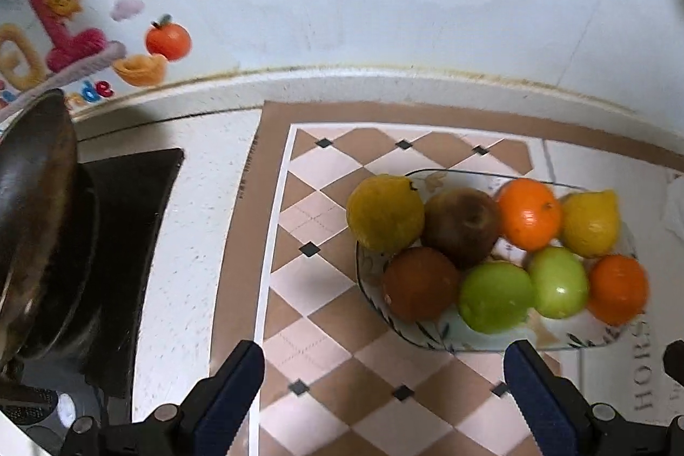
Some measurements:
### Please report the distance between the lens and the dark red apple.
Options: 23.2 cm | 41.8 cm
23.2 cm

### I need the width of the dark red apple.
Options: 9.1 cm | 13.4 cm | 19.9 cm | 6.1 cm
6.1 cm

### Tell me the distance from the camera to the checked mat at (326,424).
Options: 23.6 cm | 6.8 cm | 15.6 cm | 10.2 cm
23.6 cm

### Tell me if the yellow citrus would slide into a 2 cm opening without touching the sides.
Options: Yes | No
No

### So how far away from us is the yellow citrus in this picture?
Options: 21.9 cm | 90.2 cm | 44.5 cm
21.9 cm

